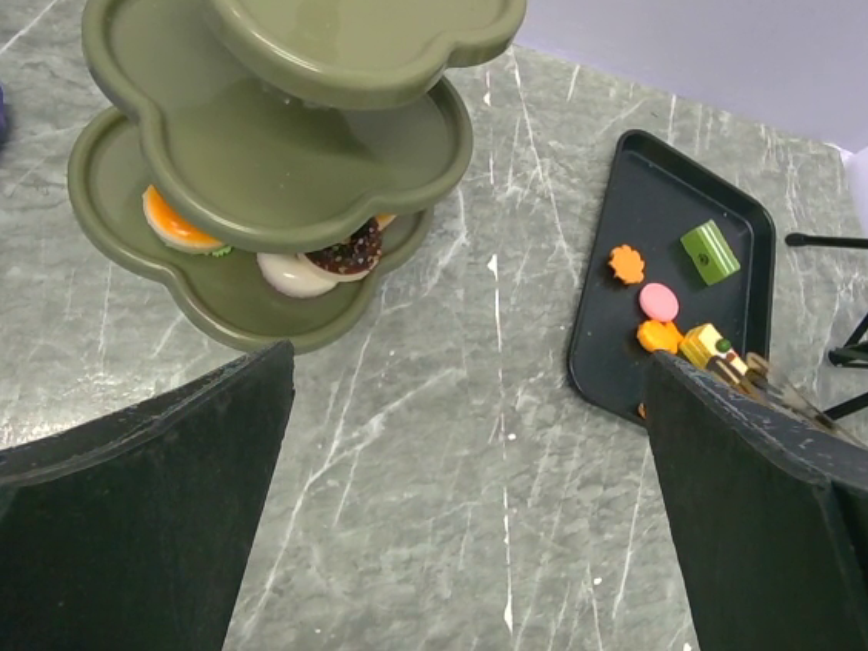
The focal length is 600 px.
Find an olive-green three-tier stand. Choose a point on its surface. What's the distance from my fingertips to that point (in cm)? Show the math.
Where the fingertips would meet: pixel (466, 358), depth ≈ 14.9 cm
Olive-green three-tier stand: pixel (268, 60), depth ≈ 25.1 cm
Forward = object depth - fingertip depth = 25.1 - 14.9 = 10.2 cm
Right of the fingertips ≈ -8.7 cm
Down from the fingertips ≈ -11.3 cm
Distance = √(forward² + right² + down²) = √(10.2² + (-8.7)² + (-11.3)²) = 17.5 cm
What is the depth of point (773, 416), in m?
0.099
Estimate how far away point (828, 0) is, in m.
0.669
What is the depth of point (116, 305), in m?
0.433
